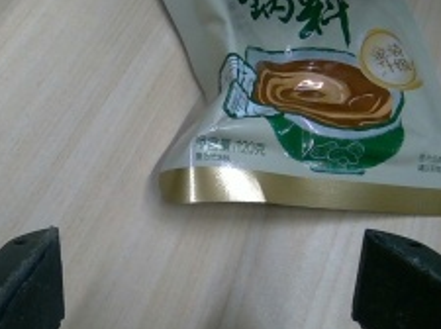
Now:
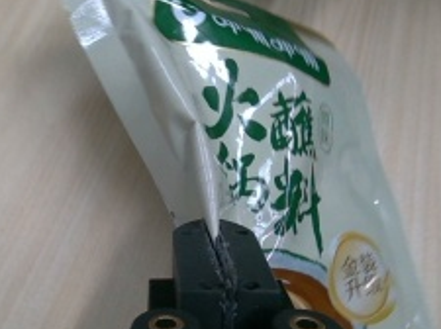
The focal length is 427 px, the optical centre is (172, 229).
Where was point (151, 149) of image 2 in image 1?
out of view
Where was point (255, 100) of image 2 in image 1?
out of view
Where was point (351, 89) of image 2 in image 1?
out of view
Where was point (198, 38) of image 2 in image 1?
out of view
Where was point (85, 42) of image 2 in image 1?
out of view
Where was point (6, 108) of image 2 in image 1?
out of view
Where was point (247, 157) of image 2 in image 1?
out of view
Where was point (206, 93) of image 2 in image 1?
out of view
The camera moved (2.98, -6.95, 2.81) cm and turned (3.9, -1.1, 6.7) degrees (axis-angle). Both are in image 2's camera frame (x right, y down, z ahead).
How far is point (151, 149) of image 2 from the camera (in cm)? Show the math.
Match in image 1: out of view, so can't triangulate
Depth ≈ 11.2 cm
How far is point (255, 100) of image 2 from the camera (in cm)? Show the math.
Match in image 1: out of view, so can't triangulate
Depth ≈ 11.6 cm
